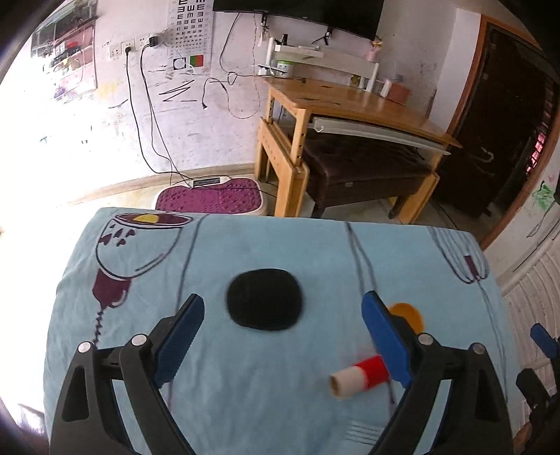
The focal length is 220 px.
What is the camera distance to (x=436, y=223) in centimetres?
150.1

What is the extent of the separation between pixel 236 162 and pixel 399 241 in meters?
1.361

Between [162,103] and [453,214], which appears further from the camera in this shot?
[453,214]

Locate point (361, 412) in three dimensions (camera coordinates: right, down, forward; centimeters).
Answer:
(6.0, 13.0, 11.2)

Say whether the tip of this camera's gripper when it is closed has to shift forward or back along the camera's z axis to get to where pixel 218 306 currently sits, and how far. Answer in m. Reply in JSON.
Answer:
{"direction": "forward", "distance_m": 0.025}

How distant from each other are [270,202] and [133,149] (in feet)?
3.177

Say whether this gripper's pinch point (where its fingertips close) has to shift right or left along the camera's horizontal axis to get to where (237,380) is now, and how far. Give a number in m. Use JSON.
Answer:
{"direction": "left", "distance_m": 0.030}

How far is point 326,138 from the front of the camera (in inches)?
39.06

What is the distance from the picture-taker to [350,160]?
0.894 metres

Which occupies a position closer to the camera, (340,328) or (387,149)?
(340,328)

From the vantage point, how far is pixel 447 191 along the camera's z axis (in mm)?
1592

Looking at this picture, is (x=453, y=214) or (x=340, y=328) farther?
(x=453, y=214)

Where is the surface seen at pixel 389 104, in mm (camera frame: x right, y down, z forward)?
(652, -811, 994)

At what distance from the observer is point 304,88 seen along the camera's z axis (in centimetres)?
76.8

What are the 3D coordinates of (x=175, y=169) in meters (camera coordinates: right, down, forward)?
(-0.721, -0.469, 1.282)

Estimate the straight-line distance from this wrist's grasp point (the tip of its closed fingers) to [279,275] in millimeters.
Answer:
38

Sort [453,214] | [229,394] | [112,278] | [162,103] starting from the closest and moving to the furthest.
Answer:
[229,394], [112,278], [162,103], [453,214]

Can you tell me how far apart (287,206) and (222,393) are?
875mm

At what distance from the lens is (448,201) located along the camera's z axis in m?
1.645

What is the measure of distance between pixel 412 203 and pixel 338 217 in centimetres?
56.4

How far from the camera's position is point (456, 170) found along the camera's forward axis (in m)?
1.413

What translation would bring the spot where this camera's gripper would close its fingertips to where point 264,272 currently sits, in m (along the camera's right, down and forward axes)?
(-0.013, -0.008, 0.037)

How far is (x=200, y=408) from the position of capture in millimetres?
104

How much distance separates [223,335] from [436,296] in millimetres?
218

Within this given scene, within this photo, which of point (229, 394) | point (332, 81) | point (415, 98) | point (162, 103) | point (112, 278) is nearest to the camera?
point (229, 394)

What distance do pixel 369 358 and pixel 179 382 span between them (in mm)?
144

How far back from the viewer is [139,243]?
0.575ft
